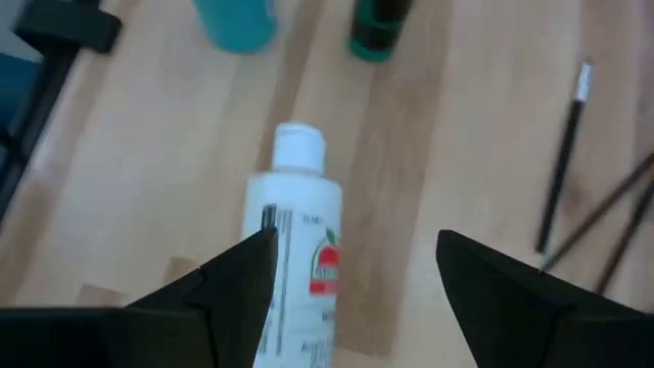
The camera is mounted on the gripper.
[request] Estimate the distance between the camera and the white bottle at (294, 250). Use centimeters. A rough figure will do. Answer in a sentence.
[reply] Along the camera's viewing axis, the white bottle at (294, 250) is 15cm out.
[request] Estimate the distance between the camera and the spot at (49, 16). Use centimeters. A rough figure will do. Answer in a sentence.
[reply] Along the camera's viewing axis, the spot at (49, 16) is 21cm out.
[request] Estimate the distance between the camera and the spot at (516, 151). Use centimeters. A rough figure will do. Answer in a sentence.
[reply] Along the camera's viewing axis, the spot at (516, 151) is 21cm out.
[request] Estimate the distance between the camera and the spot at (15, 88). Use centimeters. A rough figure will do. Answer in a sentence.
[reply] Along the camera's viewing axis, the spot at (15, 88) is 21cm out.
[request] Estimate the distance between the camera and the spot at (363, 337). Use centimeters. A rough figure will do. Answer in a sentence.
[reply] Along the camera's viewing axis, the spot at (363, 337) is 19cm out.
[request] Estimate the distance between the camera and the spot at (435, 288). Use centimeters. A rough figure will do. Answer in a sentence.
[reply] Along the camera's viewing axis, the spot at (435, 288) is 19cm out.
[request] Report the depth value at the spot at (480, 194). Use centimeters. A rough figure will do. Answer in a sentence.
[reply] The camera sees the spot at (480, 194) at a depth of 21cm.
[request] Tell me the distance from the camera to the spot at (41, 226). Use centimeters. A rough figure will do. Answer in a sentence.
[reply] The distance between the camera and the spot at (41, 226) comes out to 19cm.
